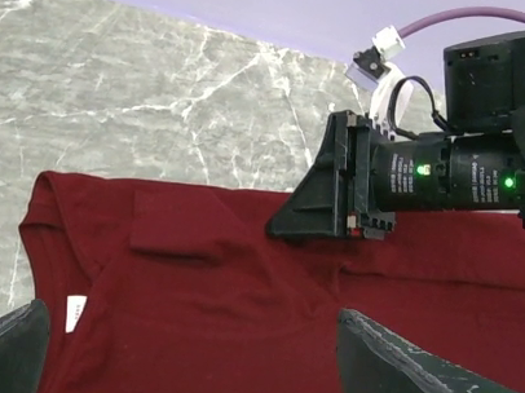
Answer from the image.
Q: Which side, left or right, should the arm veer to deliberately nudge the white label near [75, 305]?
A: left
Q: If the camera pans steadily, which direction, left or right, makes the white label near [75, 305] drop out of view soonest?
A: right
